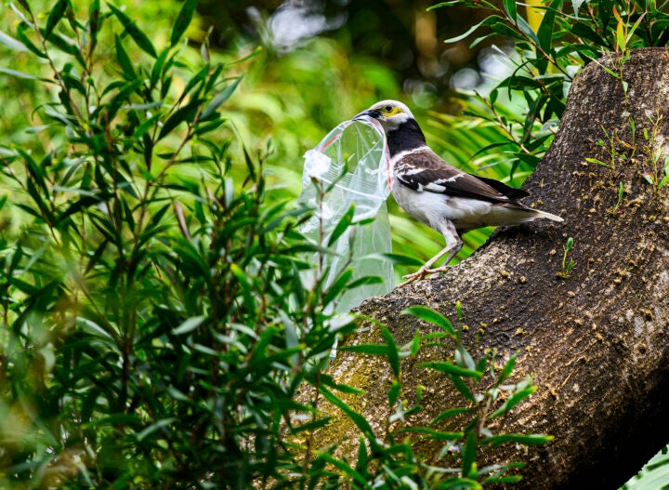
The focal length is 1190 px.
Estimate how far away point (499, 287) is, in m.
1.088
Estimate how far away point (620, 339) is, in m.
1.043
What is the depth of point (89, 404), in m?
0.871
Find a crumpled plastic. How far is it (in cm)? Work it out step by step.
Pixel: (348, 186)
Opposite edges: (345, 121), (356, 305)
Size in the image = √((356 - 345)² + (305 - 121)²) = 184 px
True size ≈ 20.7 cm
Distance from the camera = focal length × true size / size in the image = 1190 × 20.7 / 184 = 133.9 cm
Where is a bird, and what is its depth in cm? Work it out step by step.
Pixel: (442, 188)
Opposite edges: (359, 113), (511, 225)
Size in the image = √((511 - 359)² + (225 - 113)²) = 189 px
True size ≈ 23.9 cm
Distance from the camera = focal length × true size / size in the image = 1190 × 23.9 / 189 = 150.5 cm
